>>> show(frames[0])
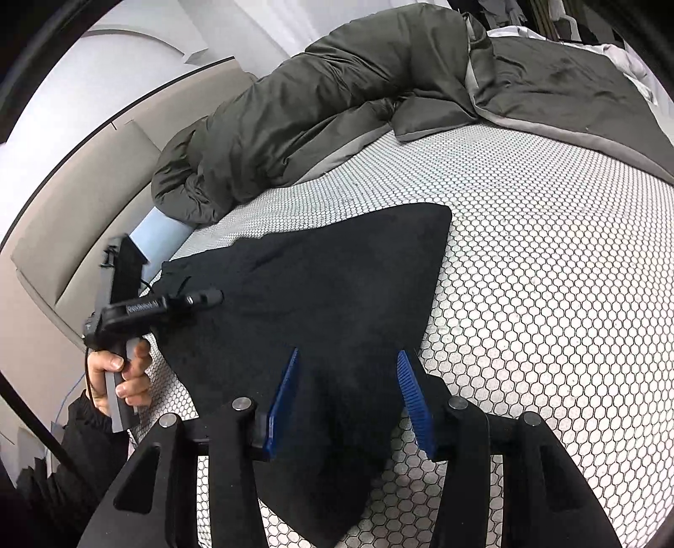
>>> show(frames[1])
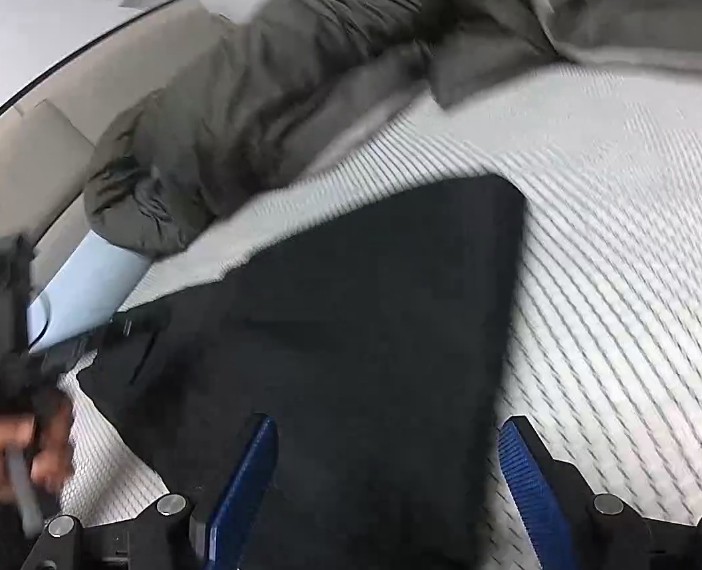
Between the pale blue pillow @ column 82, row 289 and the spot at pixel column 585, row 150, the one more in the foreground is the spot at pixel column 585, row 150.
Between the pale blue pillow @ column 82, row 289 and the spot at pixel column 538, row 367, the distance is 90.1 centimeters.
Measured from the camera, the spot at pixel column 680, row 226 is 19.8 centimeters away.
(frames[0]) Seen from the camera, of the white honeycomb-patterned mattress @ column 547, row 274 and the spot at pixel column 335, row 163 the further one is the spot at pixel column 335, row 163.
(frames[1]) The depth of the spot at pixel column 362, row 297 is 25.1 centimeters.
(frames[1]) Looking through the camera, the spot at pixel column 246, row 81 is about 60.7 centimeters away.
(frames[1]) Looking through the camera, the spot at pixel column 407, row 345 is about 21.1 centimeters away.
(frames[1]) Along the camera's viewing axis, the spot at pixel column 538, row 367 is 19.9 centimeters out.
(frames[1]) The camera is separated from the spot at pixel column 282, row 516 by 17.6 centimeters.
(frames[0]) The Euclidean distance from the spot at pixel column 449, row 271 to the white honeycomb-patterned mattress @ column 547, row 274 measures 9.6 centimeters.
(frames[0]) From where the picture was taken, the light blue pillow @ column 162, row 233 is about 67.6 centimeters away.
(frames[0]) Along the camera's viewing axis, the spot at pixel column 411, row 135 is 44.9 centimeters out.
